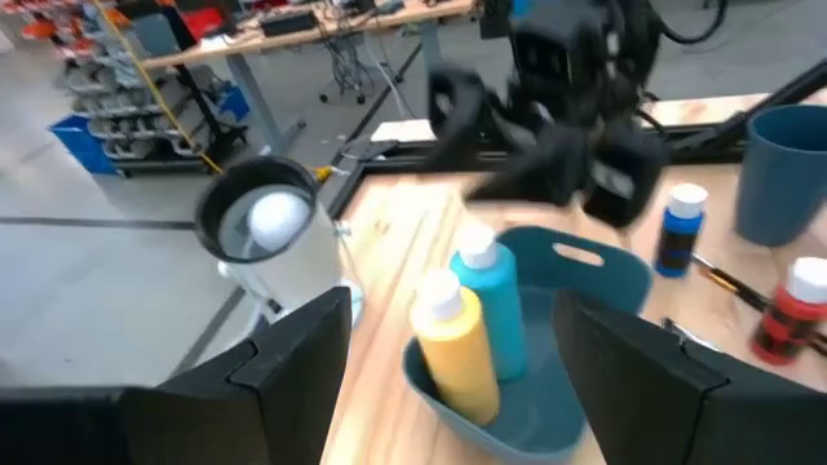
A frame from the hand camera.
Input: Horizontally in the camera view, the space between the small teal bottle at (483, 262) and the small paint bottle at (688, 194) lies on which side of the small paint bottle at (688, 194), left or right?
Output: left
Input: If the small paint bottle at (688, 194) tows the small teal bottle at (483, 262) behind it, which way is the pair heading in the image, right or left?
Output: right
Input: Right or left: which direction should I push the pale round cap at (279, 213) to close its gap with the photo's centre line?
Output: right
